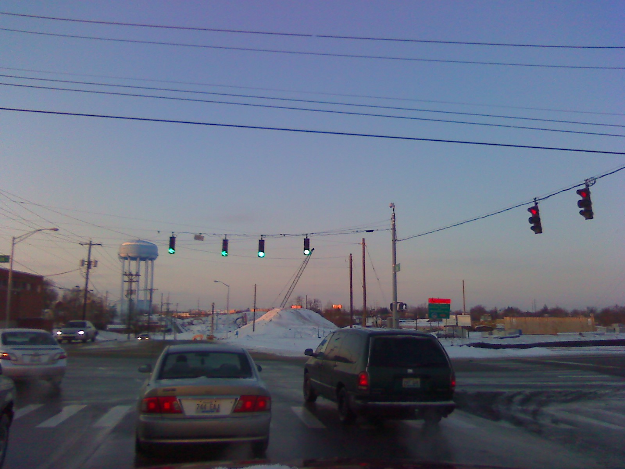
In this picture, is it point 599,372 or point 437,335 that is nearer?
point 599,372

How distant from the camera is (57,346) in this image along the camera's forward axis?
14.6 metres

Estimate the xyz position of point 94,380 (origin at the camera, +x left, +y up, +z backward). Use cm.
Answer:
(670, -448, -1630)

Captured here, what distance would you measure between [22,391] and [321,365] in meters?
7.93

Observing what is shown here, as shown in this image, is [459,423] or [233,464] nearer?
[233,464]

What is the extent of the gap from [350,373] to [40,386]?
9.66 m

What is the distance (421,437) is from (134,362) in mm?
17194

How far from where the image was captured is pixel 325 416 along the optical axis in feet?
34.8

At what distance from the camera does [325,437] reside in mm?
8648

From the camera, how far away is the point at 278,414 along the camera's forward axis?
1070 cm

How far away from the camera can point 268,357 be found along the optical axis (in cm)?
2750

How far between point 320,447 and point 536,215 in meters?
13.9

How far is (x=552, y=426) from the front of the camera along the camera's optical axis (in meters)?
9.96

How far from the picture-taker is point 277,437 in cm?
853

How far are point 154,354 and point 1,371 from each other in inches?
883

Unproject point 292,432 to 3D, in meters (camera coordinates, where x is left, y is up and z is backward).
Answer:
(0.33, -3.34, -8.94)

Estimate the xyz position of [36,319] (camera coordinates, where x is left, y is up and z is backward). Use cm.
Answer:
(2818, -867, -5416)

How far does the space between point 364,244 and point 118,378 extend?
2475cm

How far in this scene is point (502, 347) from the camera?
3431 cm

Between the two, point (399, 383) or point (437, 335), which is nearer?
point (399, 383)

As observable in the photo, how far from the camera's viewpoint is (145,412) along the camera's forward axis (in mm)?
6605

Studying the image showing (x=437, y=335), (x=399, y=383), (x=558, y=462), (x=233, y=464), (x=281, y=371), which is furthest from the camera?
(x=437, y=335)

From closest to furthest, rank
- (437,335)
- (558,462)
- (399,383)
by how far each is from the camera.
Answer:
(558,462) → (399,383) → (437,335)
